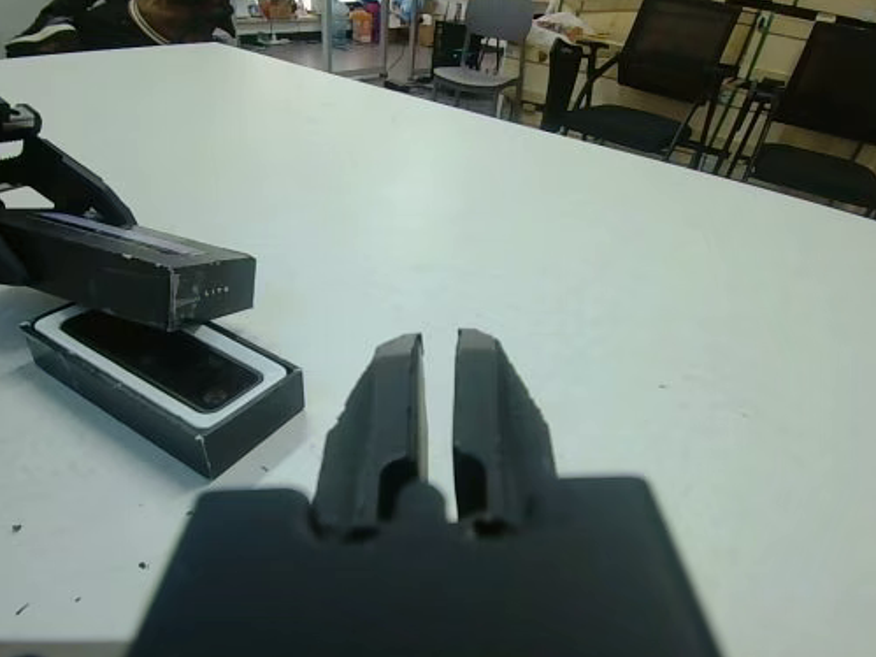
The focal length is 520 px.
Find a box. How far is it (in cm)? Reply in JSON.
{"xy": [192, 413], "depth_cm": 17.6}
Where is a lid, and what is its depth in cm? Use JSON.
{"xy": [122, 264], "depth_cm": 19.8}
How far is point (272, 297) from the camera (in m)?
0.280
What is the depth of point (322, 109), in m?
0.631
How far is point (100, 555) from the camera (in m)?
0.156
